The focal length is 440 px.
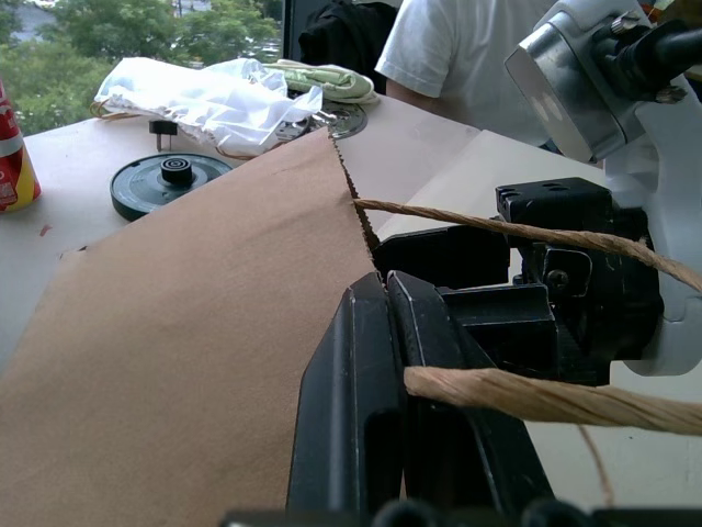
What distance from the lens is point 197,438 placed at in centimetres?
10.3

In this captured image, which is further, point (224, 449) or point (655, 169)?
point (655, 169)

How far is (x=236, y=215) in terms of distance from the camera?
14.9 cm

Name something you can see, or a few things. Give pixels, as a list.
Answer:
- cord handle (527, 397)

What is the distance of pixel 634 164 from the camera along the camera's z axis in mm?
136

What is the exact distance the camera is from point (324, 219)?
13.0 centimetres

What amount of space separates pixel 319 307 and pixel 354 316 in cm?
4.1

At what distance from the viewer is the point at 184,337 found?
4.88 inches

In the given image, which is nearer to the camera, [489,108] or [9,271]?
[9,271]

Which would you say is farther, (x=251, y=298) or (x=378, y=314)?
(x=251, y=298)

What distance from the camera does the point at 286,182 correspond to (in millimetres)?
150

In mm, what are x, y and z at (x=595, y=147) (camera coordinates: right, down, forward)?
(74, -37, 131)

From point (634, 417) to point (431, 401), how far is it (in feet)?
0.084

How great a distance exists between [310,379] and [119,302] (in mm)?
114

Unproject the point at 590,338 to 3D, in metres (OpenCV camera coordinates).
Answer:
(0.075, 0.022, 0.134)

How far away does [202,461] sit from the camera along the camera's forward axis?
9.9cm

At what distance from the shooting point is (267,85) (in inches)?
23.81

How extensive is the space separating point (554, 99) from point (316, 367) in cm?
10.9
